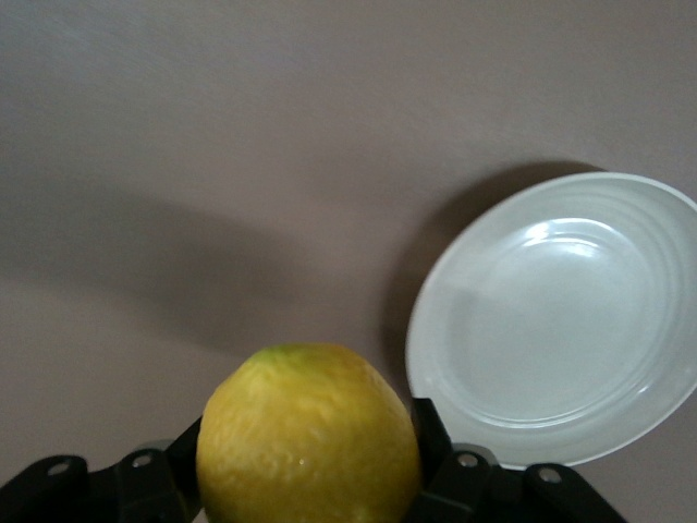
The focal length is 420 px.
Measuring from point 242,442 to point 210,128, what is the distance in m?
0.17

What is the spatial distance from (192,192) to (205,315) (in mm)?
73

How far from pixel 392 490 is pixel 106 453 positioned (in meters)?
0.25

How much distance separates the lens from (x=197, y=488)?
11.3 centimetres

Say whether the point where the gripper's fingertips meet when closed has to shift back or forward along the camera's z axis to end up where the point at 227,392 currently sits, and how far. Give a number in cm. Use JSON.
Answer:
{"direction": "back", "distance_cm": 4.9}

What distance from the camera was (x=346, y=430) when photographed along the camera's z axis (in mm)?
104

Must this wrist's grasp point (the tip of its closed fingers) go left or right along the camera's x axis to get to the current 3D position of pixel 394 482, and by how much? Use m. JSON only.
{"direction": "right", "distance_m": 0.021}

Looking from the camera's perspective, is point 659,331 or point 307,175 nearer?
point 307,175

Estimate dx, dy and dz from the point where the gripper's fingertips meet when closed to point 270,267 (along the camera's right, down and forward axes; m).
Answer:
(-0.036, -0.062, 0.079)

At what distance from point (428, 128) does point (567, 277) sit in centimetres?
12.5

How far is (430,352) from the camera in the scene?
10.06 inches

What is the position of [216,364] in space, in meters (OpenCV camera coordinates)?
(-0.084, 0.061, 0.261)

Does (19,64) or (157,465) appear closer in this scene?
(157,465)

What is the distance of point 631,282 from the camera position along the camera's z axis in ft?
0.85

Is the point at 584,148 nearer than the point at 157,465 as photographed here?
No

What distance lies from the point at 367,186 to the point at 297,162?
1.57 inches

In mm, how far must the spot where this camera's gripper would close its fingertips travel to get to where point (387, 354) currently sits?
110

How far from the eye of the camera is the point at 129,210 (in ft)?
0.74

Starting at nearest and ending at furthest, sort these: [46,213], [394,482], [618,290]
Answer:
1. [394,482]
2. [46,213]
3. [618,290]

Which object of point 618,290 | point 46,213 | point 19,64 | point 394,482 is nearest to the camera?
point 394,482

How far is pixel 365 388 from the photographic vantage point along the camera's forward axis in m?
0.12

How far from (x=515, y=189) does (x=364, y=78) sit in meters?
0.10

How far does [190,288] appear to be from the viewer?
243 millimetres

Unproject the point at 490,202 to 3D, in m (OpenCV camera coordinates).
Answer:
(0.079, -0.037, 0.242)

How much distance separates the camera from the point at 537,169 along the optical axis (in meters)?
0.24

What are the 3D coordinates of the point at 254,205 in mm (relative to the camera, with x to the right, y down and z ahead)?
(-53, -33, 230)

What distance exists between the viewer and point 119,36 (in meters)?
0.20
